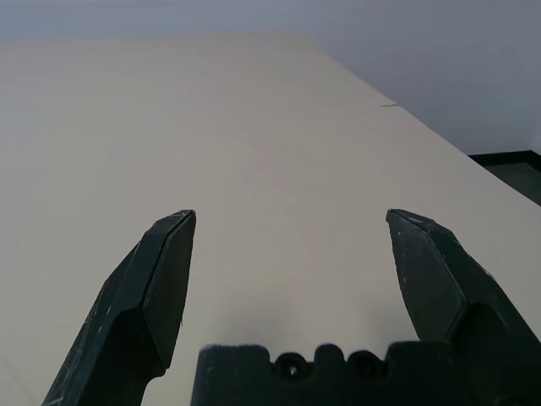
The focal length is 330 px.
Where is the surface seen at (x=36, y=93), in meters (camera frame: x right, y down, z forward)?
(-0.343, -0.163, 0.496)

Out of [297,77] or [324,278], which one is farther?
[297,77]

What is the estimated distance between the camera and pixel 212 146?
356 millimetres

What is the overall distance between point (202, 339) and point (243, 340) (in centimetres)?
2.1

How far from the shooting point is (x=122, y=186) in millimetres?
291

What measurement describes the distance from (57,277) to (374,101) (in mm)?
437

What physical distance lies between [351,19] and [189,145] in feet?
2.177

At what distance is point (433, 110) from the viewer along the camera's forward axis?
1062 mm

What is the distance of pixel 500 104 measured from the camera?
1115 mm

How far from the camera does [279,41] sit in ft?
2.434

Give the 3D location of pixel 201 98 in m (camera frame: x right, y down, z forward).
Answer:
(-0.092, -0.149, 0.481)

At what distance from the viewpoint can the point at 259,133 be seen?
1.265ft

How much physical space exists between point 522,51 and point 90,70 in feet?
3.917

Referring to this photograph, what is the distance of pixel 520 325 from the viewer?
6.8cm

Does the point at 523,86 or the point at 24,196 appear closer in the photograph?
the point at 24,196

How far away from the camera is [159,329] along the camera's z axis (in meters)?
0.086

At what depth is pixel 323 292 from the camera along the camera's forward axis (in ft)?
0.638

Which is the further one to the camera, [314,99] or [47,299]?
[314,99]

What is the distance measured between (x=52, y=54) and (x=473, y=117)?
1.219 m

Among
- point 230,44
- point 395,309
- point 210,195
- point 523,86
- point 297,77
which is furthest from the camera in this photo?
point 523,86

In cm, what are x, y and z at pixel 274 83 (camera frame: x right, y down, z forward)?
(1.5, -19.1, 53.7)

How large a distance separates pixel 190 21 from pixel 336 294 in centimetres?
72.8

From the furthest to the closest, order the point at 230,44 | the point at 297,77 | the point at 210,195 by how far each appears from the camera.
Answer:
the point at 230,44 → the point at 297,77 → the point at 210,195
